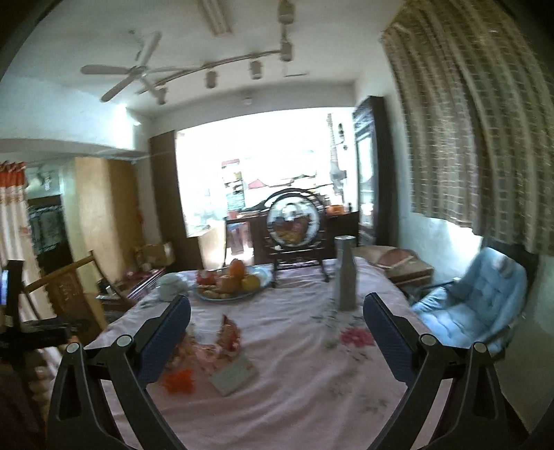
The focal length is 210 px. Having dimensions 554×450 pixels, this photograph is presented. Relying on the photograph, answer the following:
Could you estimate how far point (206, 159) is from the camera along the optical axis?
3.367 m

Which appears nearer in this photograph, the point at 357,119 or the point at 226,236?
the point at 357,119

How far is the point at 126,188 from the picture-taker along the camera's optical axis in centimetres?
210.6

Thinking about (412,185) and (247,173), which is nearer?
(412,185)

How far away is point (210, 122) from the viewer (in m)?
2.290

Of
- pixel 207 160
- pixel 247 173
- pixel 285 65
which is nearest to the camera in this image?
pixel 285 65

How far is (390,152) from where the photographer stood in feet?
5.308

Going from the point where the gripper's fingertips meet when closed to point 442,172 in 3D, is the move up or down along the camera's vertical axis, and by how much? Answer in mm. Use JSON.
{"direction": "up", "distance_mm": 420}

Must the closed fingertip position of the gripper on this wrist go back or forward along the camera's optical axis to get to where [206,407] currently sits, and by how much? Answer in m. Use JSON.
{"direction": "forward", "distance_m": 0.146}

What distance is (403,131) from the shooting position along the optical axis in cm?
136.6

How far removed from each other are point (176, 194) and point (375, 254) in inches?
89.14

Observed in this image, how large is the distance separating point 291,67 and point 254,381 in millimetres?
2471

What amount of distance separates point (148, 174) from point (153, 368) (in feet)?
9.477

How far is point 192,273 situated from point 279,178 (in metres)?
4.351

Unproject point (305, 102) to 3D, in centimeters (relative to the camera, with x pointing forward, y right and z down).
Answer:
(224.4, 32.9, -163.2)

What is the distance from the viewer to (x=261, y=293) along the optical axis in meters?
0.728

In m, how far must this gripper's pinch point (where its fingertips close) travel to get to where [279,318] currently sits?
0.478

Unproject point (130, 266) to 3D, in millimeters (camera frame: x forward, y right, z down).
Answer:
(2108, -1783, 366)

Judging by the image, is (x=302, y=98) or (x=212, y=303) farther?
(x=302, y=98)

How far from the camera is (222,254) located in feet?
10.682

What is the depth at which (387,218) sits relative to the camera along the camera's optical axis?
1749mm

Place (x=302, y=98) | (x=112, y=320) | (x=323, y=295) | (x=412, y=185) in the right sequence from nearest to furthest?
(x=323, y=295), (x=412, y=185), (x=112, y=320), (x=302, y=98)

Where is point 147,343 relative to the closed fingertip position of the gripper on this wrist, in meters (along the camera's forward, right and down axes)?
(-0.065, -0.053, 0.006)

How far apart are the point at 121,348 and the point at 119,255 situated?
101.43 inches

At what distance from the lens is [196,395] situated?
0.306 meters

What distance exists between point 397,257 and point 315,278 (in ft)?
3.242

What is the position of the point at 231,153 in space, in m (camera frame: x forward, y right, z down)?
(4.849, -1.145, -2.005)
